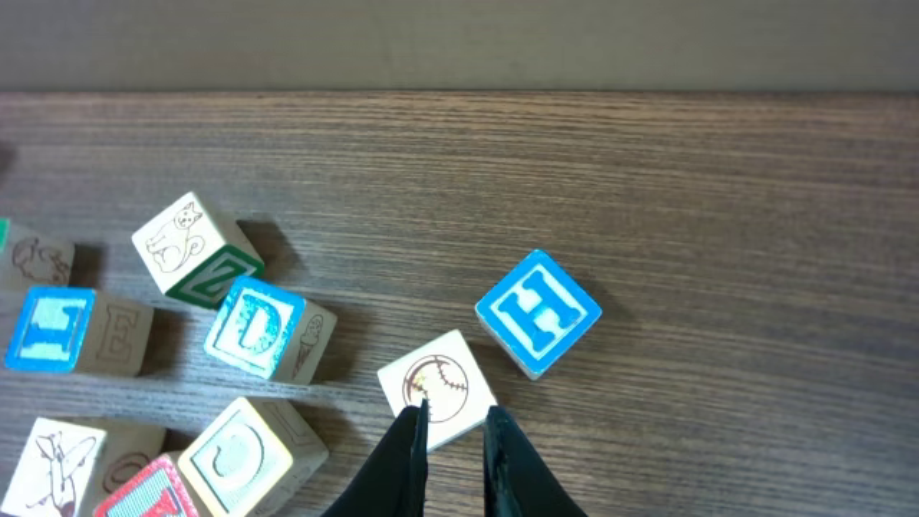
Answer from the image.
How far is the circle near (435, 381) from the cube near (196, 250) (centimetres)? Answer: about 10 centimetres
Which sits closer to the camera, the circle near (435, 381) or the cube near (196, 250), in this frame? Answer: the circle
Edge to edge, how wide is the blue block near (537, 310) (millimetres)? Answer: about 30 millimetres
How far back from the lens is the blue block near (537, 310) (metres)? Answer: about 0.15 metres
